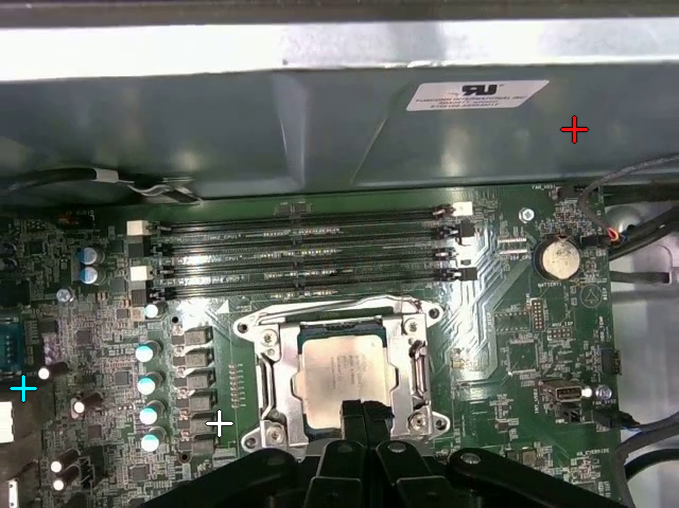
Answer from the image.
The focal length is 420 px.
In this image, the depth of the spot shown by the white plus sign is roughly 0.202m.
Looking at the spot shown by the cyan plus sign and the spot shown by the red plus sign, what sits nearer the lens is the spot shown by the red plus sign.
